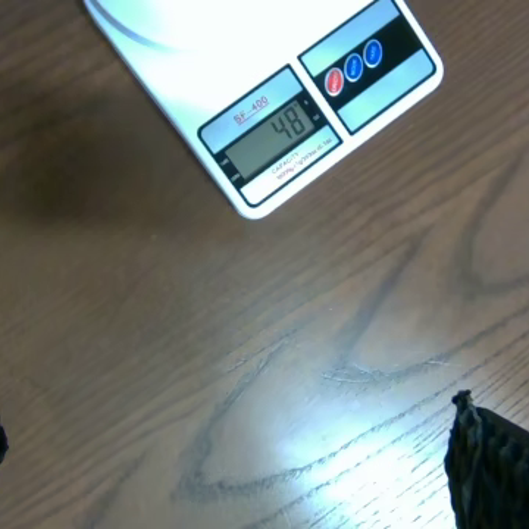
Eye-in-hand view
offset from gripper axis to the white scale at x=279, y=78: Right 2.9 cm, up 4.8 cm
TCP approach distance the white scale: 22.1 cm
